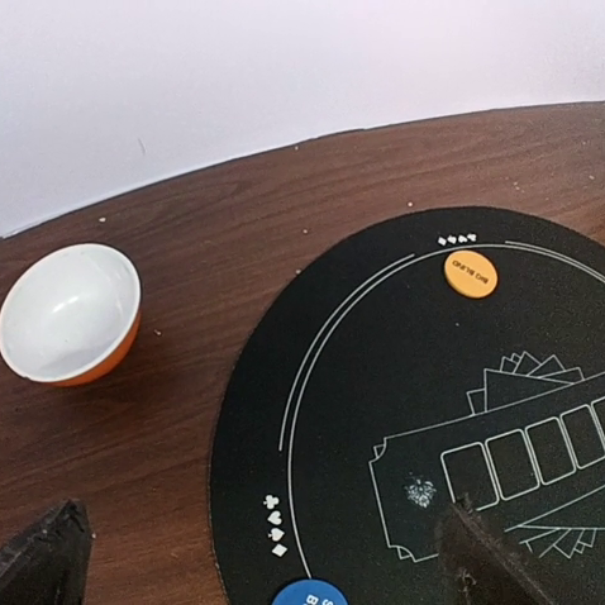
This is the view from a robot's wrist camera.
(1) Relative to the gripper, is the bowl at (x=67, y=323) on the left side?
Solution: Yes
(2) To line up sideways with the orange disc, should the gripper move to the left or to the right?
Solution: Right
